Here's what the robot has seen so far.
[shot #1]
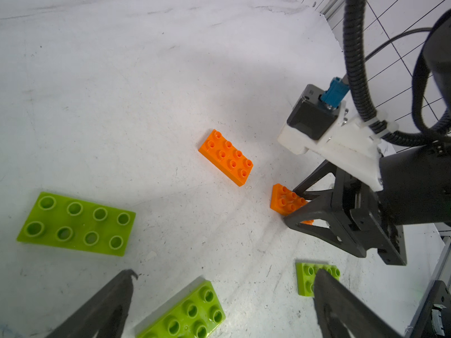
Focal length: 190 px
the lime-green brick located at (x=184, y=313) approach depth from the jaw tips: 21mm
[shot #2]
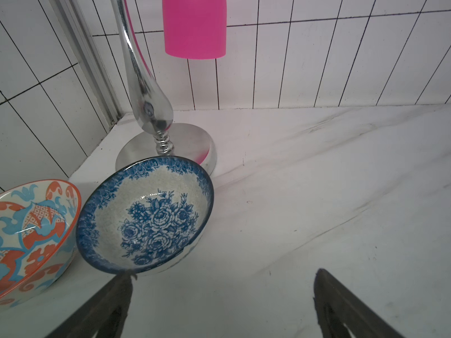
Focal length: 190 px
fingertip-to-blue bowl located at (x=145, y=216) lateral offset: 74mm left
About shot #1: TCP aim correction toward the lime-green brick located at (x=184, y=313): 22mm left and 71mm down
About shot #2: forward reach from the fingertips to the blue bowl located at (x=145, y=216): 101mm
